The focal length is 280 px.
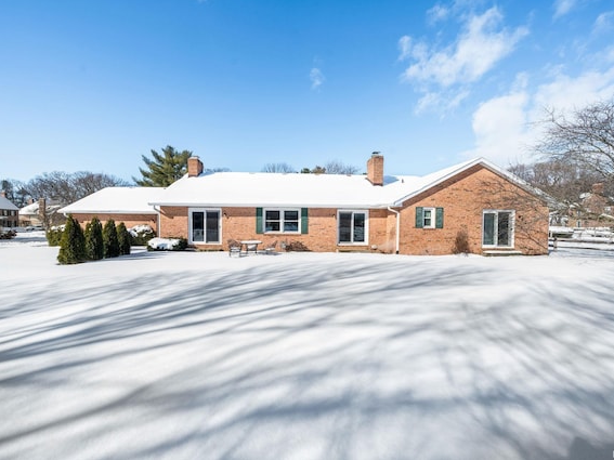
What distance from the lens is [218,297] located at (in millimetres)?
6107

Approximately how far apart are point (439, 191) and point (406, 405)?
14.2 meters

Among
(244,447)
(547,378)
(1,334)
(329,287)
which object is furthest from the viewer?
(329,287)

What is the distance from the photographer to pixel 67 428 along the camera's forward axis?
7.56 feet

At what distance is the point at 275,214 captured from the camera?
15.9 m

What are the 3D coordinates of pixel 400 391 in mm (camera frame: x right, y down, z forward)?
(947, 1660, 2937)

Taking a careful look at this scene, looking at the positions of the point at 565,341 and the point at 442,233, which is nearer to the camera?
the point at 565,341

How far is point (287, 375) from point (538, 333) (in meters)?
3.97

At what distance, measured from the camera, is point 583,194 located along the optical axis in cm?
1276

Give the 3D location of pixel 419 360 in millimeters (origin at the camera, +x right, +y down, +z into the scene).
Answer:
(1379, 1621, 3544)

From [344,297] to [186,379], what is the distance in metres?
3.92

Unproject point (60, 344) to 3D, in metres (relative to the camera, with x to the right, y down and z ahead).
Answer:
(-3.44, 1.60, 3.72)

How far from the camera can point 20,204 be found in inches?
2573

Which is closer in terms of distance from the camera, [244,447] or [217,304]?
[244,447]

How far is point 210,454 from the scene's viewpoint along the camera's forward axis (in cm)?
208

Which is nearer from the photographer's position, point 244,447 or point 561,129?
point 244,447

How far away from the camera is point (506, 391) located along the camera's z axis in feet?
9.88

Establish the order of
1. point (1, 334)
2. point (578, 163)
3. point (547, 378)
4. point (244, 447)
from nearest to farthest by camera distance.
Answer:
point (244, 447) < point (547, 378) < point (1, 334) < point (578, 163)

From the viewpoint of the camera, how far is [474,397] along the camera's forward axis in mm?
2879

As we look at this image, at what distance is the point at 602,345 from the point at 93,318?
7826mm

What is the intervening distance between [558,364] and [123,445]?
15.5ft

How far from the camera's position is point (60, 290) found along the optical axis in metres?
6.40

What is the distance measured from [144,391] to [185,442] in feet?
3.16
